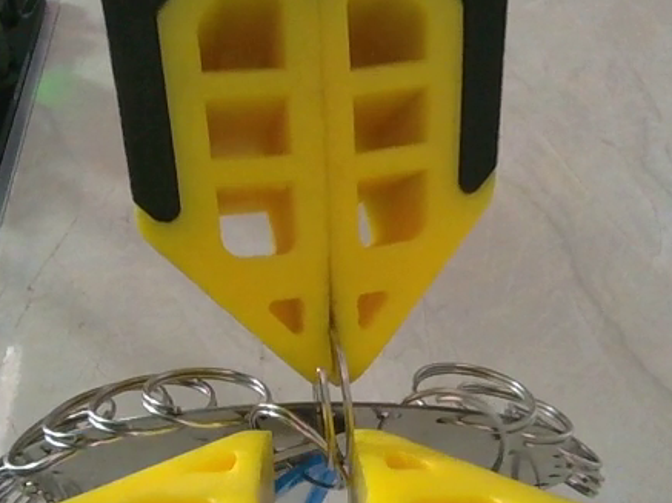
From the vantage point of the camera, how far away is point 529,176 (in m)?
0.433

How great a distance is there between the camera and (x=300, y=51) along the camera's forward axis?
7.4 cm

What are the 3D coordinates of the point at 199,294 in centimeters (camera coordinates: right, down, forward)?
(-7.7, 2.4, 33.7)

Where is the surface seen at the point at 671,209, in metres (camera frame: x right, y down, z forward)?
(0.237, -0.030, 0.438)

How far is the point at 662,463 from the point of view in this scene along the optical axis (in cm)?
33.2

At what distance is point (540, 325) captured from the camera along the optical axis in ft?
1.202

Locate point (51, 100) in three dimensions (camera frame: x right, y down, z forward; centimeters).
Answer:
(-19.3, -10.2, 39.6)

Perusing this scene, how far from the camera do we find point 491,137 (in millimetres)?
85

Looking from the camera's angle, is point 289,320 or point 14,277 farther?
point 14,277

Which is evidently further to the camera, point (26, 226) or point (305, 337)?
point (26, 226)

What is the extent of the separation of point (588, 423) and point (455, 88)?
0.305 m

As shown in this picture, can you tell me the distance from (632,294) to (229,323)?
253 mm

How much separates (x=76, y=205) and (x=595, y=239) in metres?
0.335

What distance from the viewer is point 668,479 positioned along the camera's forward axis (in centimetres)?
32.8

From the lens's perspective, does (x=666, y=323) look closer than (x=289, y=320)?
No

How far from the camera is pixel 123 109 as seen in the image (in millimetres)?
71

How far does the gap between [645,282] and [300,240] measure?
0.377 m

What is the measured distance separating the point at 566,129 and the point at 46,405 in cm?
40.0

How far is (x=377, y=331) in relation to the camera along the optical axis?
9.0 centimetres

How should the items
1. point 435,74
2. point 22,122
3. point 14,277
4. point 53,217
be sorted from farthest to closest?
point 22,122 > point 53,217 > point 14,277 > point 435,74

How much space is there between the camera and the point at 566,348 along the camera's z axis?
36.1 centimetres

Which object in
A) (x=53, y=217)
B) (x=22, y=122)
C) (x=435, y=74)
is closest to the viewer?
(x=435, y=74)
